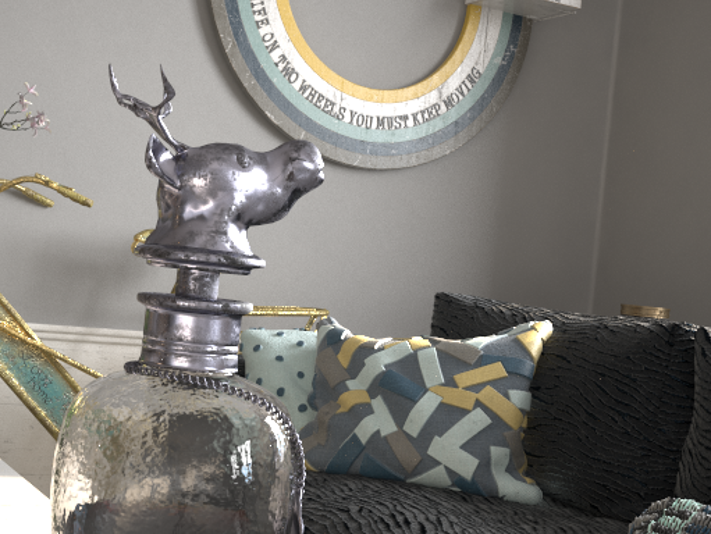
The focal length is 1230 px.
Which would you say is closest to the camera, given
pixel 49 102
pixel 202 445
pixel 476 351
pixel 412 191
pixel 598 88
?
pixel 202 445

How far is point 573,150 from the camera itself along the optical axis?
4063 mm

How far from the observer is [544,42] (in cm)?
399

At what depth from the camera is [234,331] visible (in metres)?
0.75

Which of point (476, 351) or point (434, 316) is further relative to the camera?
point (434, 316)

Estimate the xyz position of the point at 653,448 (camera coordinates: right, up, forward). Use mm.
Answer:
(549, -334, 2274)

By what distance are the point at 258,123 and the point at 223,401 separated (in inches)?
113

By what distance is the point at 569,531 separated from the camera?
2104 mm

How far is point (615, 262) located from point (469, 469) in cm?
183

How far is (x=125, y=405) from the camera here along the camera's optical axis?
2.30 ft

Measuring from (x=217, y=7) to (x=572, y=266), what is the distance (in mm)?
1478

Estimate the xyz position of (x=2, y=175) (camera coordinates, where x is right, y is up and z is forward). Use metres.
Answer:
(-0.92, 0.24, 3.19)

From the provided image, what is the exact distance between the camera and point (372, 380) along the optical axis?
249 centimetres

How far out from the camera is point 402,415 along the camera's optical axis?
2426 millimetres

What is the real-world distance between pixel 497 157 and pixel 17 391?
1690mm

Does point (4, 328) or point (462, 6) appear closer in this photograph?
point (4, 328)

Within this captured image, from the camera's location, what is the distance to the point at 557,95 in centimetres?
402

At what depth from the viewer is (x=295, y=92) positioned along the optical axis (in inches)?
139

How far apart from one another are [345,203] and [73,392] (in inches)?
40.0

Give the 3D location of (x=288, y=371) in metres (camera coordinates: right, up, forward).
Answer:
(-0.15, -0.23, 2.72)

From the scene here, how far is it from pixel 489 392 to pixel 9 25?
165 cm

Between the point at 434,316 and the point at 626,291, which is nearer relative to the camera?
the point at 434,316

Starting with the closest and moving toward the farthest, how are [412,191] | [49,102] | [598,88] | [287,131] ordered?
[49,102]
[287,131]
[412,191]
[598,88]
